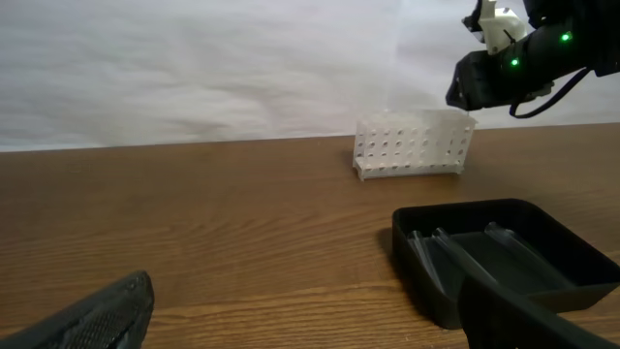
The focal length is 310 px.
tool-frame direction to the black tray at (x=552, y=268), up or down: down
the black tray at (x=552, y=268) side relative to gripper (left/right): right
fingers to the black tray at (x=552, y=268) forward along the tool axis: 19 cm
